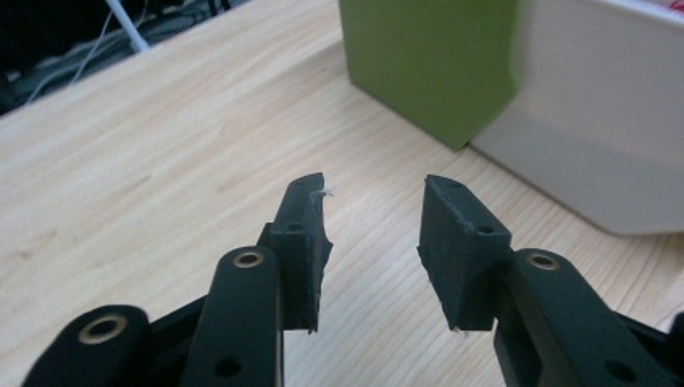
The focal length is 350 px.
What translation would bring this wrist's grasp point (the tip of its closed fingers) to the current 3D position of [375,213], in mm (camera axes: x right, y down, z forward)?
(11, 5, 109)

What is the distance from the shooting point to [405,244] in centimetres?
20.7

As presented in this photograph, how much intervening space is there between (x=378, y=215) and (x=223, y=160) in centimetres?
13.0

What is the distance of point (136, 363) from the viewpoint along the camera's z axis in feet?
0.17

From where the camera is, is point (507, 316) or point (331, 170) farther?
point (331, 170)

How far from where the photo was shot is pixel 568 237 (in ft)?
0.64

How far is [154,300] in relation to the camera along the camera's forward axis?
207 millimetres

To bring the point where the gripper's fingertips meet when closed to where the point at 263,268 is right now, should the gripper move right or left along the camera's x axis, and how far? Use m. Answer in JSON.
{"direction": "left", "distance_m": 0.025}

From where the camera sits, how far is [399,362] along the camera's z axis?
17.0 cm

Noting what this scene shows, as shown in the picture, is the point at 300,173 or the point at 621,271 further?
the point at 300,173

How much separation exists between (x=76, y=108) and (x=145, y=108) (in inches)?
3.12

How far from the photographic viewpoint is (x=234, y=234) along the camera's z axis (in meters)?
0.23

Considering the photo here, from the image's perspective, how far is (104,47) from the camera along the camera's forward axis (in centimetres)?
168.6

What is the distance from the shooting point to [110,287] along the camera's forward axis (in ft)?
0.71

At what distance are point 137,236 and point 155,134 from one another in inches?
4.05

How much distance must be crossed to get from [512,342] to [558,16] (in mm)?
134

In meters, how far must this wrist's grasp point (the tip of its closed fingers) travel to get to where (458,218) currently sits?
0.04

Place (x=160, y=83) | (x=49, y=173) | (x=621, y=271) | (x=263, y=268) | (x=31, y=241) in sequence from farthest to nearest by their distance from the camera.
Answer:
(x=160, y=83)
(x=49, y=173)
(x=31, y=241)
(x=621, y=271)
(x=263, y=268)

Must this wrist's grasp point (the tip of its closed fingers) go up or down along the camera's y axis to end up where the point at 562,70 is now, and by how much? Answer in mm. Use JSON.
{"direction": "up", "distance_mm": 62}

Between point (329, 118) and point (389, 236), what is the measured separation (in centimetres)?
11.7

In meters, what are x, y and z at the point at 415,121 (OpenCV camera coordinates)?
(0.054, -0.053, 0.258)

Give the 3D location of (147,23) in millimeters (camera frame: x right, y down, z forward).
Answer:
(-1006, -882, 1796)

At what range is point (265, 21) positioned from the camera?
0.39 metres

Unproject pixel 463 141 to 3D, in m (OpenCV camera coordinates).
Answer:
(0.078, -0.034, 0.225)

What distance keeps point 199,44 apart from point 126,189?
0.660ft

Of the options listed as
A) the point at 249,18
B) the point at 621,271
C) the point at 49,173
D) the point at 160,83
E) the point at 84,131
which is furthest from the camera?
the point at 249,18
